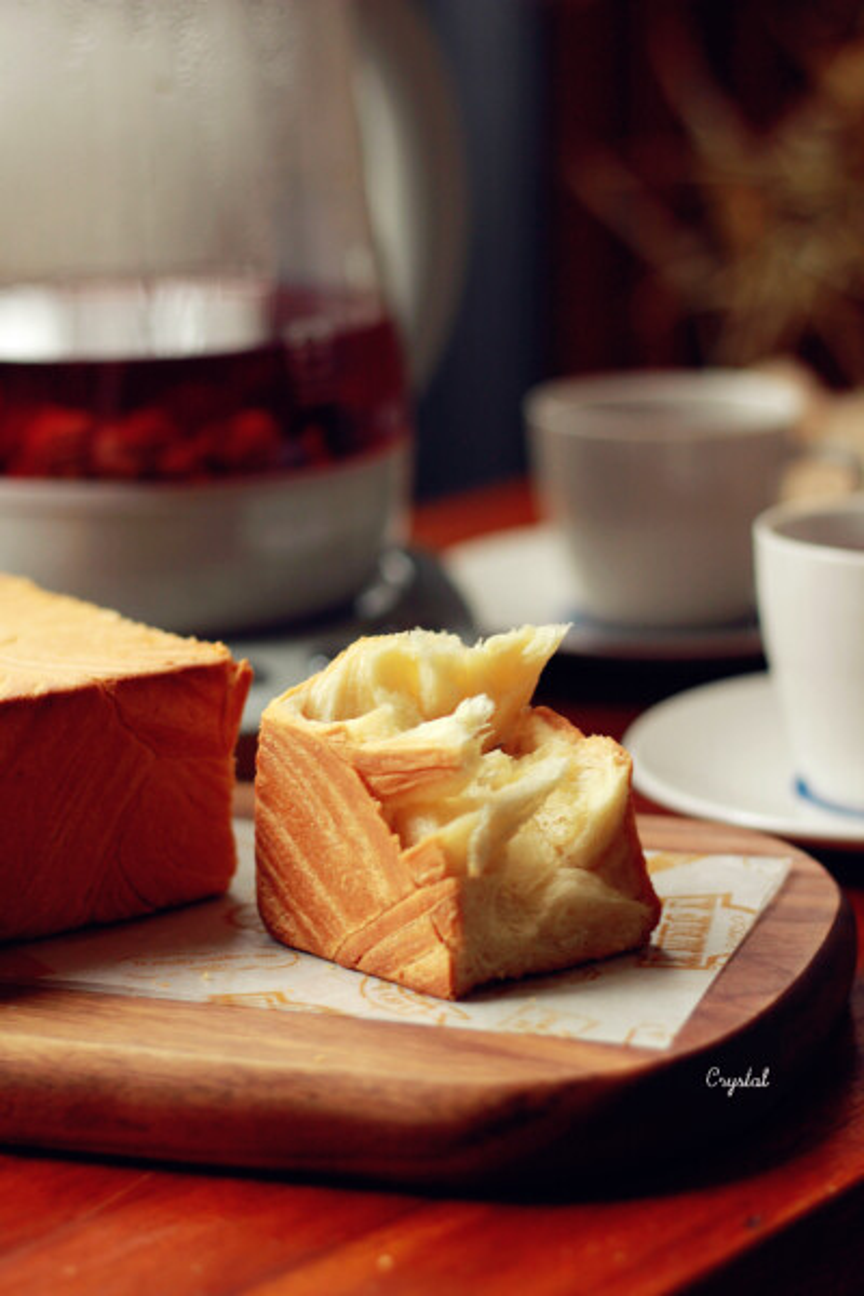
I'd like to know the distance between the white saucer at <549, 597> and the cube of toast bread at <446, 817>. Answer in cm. 31.0 centimeters.
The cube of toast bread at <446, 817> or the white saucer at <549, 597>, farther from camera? The white saucer.
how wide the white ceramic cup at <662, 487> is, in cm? 7.9 centimeters.
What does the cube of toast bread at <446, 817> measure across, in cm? 9.1 centimeters.
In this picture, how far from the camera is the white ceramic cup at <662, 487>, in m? 0.791 meters.
